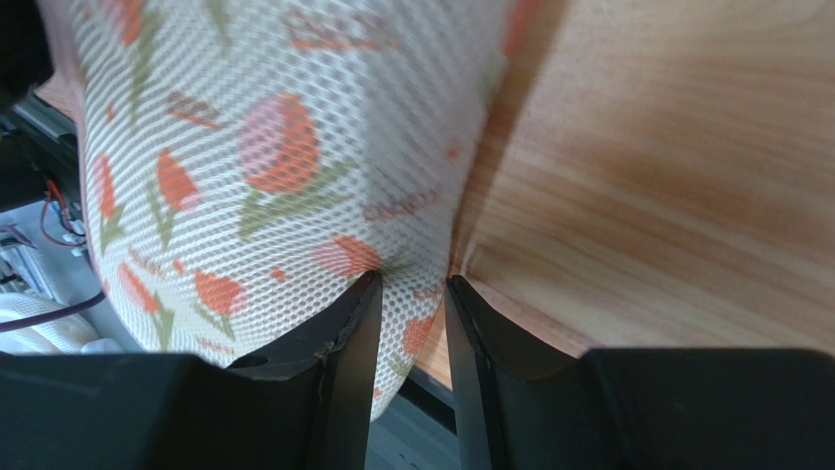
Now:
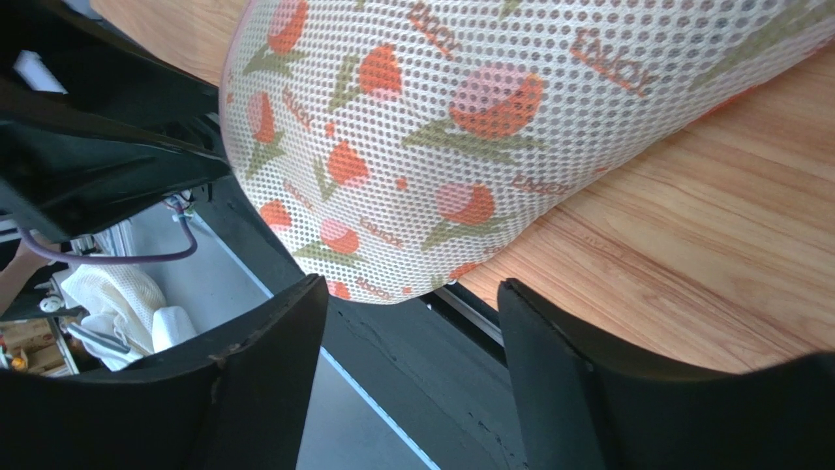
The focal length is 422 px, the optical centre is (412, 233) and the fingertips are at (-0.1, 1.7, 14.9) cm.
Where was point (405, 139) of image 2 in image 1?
[240, 233]
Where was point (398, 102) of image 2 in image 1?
[206, 202]
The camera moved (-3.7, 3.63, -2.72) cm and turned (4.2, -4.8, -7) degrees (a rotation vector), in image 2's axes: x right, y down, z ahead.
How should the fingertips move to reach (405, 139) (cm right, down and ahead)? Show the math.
In image 1: (240, 233)
Lens distortion: small
Without the rotation = (240, 233) rotated by (-4.2, 4.8, 7) degrees = (279, 245)
Disparity in x = 279 - 405 = -126 px
Pixels from centre = 279 - 412 = -133 px
Depth = (focal length * move right - pixels from centre * move ahead) / disparity = (422 * (-3.7) - (-133) * (-2.72)) / (-126) = (-1561.4 - 361.76) / (-126) = -1923.16 / (-126) = 15.3 cm
Right of the camera = (x - centre x) * depth / focal length = (405 - 412) * 15.3 / 422 = -0.3 cm
Down from the camera = (y - centre y) * depth / focal length = (139 - 233) * 15.3 / 422 = -3.4 cm
Offset = (right, down, depth) - fingertips = (-0.3, -3.4, 15.3) - (-0.1, 1.7, 14.9) = (-0.2, -5.1, 0.4) cm
Between the fingers? no
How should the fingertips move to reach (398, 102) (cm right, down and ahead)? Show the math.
In image 1: (206, 202)
Lens distortion: small
Without the rotation = (206, 202) rotated by (-4.2, 4.8, 7) degrees = (252, 212)
Disparity in x = 252 - 398 = -146 px
Pixels from centre = 252 - 412 = -160 px
Depth = (focal length * move right - pixels from centre * move ahead) / disparity = (422 * (-3.7) - (-160) * (-2.72)) / (-146) = (-1561.4 - 435.2) / (-146) = -1996.6 / (-146) = 13.7 cm
Right of the camera = (x - centre x) * depth / focal length = (398 - 412) * 13.7 / 422 = -0.5 cm
Down from the camera = (y - centre y) * depth / focal length = (102 - 233) * 13.7 / 422 = -4.3 cm
Offset = (right, down, depth) - fingertips = (-0.5, -4.3, 13.7) - (-0.1, 1.7, 14.9) = (-0.4, -6.0, -1.2) cm
Between the fingers? no
